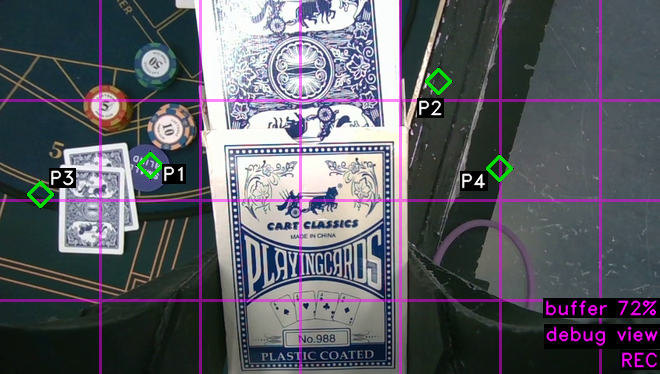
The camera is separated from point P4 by 357mm.
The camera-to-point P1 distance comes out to 333mm.
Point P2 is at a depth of 357mm.
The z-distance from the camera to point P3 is 331mm.
